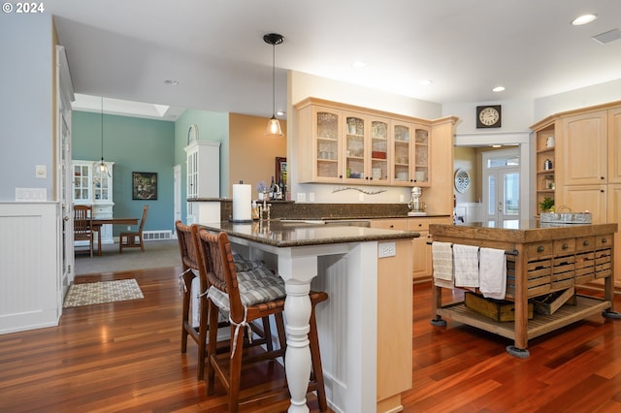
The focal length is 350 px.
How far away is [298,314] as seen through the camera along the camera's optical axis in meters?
1.53

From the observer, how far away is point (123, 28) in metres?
3.16

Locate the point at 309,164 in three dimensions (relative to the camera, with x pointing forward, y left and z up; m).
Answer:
(4.09, 0.02, 0.49)

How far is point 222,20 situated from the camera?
9.86ft

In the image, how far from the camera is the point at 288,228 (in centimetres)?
212

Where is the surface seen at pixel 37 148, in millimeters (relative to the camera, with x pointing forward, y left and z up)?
(2926, 2271, 480)

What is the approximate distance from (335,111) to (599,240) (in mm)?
2859

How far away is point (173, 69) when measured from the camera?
13.8 ft

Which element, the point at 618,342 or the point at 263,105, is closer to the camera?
the point at 618,342

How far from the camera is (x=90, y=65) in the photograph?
404 centimetres

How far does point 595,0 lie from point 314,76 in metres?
2.66

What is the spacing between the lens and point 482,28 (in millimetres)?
3156

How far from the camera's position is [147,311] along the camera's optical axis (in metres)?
3.38

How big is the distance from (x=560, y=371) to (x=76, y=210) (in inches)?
310

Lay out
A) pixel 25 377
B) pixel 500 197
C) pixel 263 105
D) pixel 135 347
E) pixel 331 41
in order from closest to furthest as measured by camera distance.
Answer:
pixel 25 377
pixel 135 347
pixel 331 41
pixel 263 105
pixel 500 197

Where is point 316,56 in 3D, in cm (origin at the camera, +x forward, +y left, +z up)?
(372, -7, 158)

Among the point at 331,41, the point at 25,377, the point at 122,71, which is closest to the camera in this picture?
the point at 25,377

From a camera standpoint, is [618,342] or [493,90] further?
[493,90]

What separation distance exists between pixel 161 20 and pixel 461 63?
3120mm

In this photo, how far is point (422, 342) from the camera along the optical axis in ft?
8.59

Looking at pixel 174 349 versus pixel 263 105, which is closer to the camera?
pixel 174 349

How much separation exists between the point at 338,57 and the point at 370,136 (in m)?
1.12

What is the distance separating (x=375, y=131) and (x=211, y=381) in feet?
11.8
